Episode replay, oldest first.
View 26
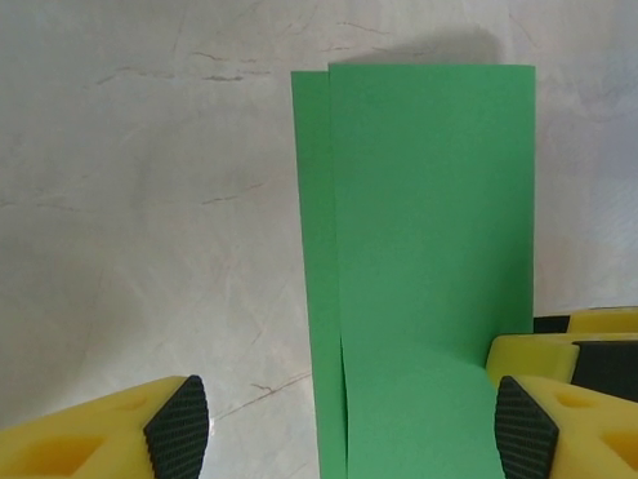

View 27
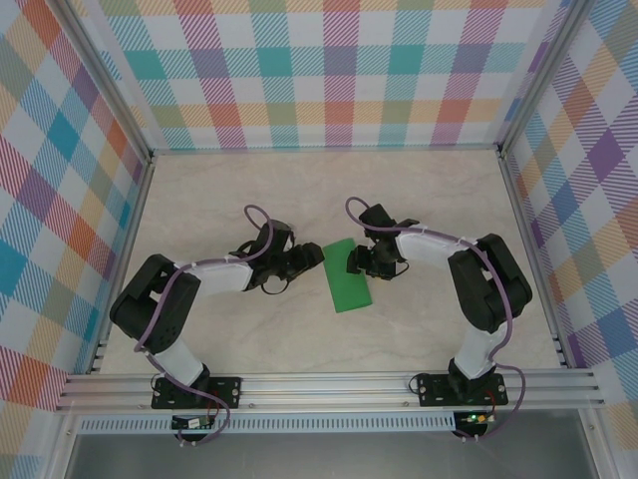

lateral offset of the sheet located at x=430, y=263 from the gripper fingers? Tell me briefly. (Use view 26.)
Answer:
Maybe 0.027 metres right.
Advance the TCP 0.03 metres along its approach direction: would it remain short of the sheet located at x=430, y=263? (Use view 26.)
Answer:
yep
